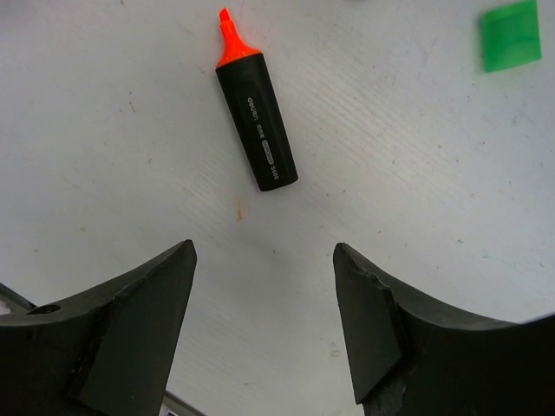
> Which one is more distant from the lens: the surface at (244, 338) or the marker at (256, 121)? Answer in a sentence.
Of the surface at (244, 338) and the marker at (256, 121), the one sitting further away is the surface at (244, 338).
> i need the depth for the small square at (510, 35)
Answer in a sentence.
The z-distance from the camera to the small square at (510, 35) is 175 millimetres.
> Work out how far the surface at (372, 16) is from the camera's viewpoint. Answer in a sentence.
The distance from the camera to the surface at (372, 16) is 186 millimetres.
